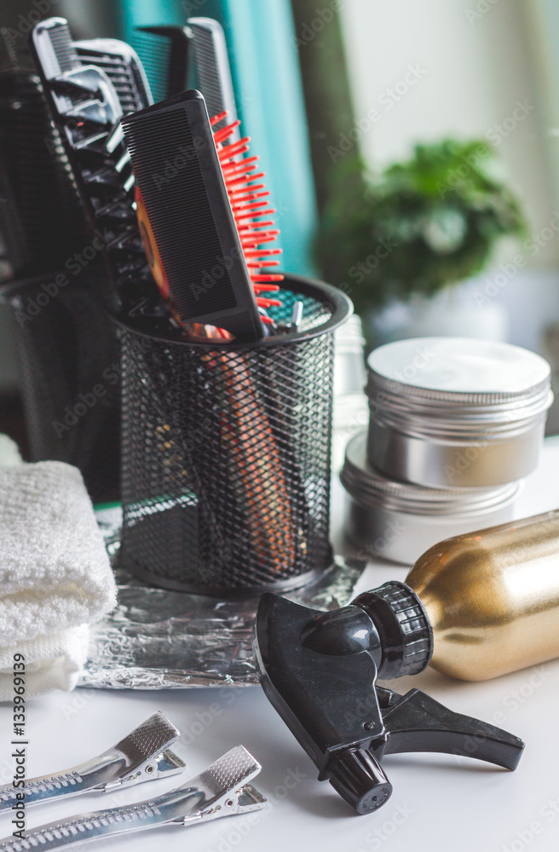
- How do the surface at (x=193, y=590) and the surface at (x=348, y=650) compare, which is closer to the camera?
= surface at (x=348, y=650)
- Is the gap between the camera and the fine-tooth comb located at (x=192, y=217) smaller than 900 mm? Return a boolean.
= true
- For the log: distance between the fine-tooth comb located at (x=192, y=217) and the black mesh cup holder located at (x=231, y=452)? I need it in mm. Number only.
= 83
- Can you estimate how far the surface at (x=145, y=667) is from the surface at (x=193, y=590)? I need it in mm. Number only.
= 45
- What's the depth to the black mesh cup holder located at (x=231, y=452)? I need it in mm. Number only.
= 418
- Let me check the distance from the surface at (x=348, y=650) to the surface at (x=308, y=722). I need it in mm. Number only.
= 25
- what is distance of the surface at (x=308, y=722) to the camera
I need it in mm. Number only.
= 349
